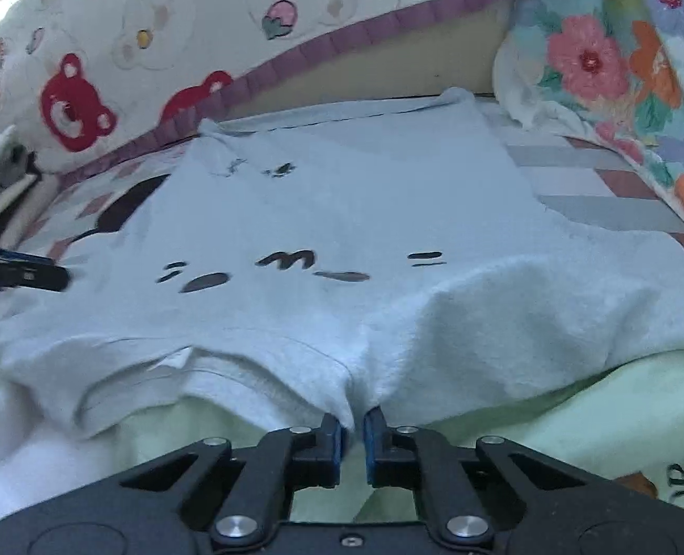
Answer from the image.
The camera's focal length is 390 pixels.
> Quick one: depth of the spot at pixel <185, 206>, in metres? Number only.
0.486
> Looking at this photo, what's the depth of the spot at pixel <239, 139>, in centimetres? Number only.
65.3
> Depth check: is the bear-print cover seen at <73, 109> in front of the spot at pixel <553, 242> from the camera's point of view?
no
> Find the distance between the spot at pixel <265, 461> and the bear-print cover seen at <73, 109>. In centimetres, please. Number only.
98.7
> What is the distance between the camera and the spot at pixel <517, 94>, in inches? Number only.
22.5
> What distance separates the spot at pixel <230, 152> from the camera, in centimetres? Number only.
60.4
